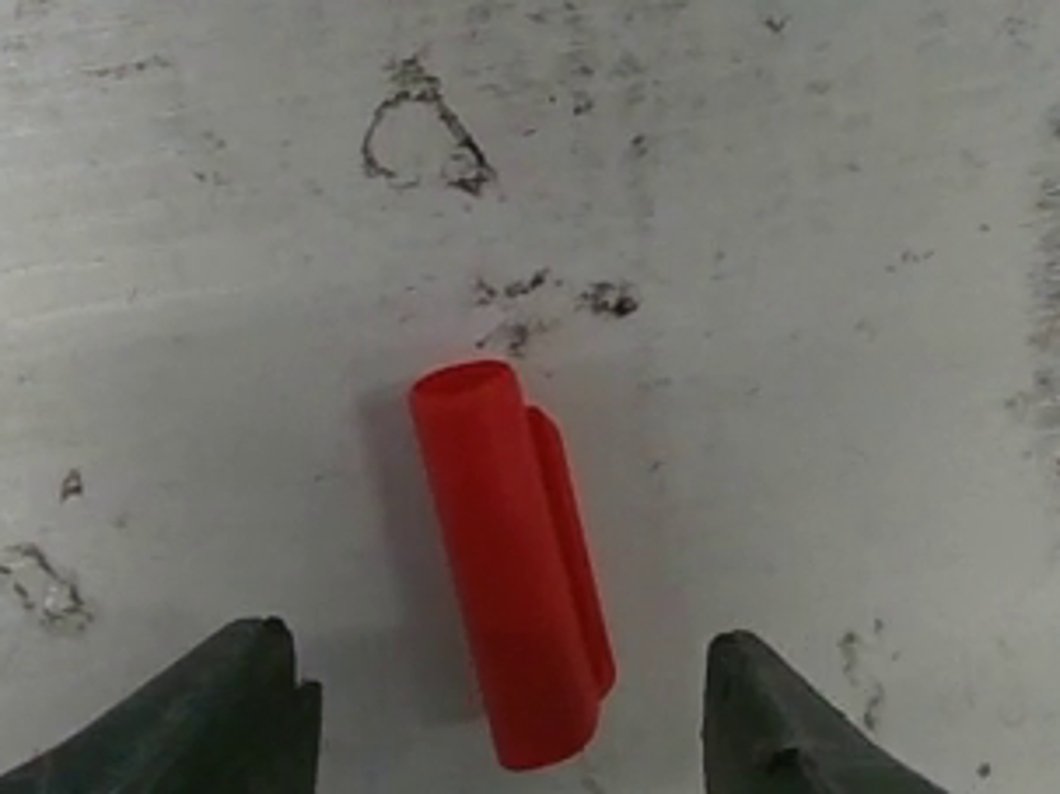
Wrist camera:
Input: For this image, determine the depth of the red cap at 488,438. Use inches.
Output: The depth is 6 in.
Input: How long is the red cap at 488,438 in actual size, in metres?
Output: 0.04 m end to end.
